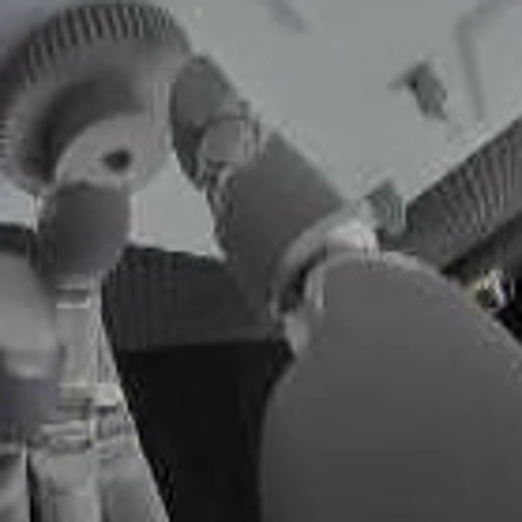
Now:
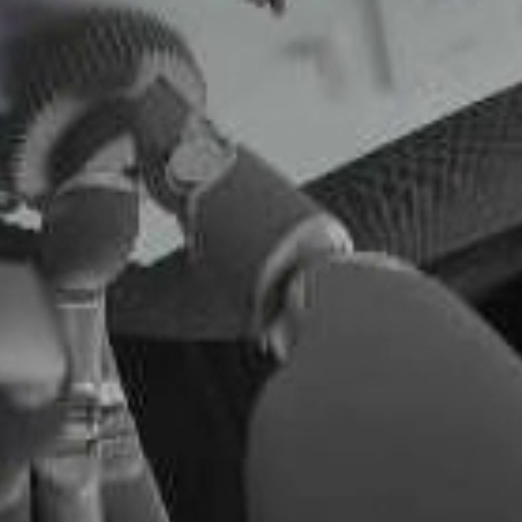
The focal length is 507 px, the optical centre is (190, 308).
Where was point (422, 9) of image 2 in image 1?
[502, 73]
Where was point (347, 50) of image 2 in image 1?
[459, 105]
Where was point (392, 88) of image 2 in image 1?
[484, 114]
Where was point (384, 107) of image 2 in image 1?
[479, 126]
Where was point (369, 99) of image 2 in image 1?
[470, 125]
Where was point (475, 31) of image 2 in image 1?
out of view
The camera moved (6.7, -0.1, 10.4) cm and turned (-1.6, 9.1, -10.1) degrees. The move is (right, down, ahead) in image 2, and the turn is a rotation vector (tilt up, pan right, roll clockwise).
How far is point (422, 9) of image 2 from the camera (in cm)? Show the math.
Same point in image 1: (502, 73)
Lens distortion: too large to triangulate
Estimated depth ≈ 14.4 cm
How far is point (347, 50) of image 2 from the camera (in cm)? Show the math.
Same point in image 1: (459, 105)
Lens distortion: too large to triangulate
Estimated depth ≈ 16.5 cm
